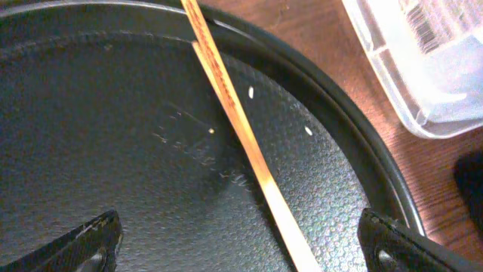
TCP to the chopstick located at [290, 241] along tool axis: 3.3 cm
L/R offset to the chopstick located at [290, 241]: right by 3.0 cm
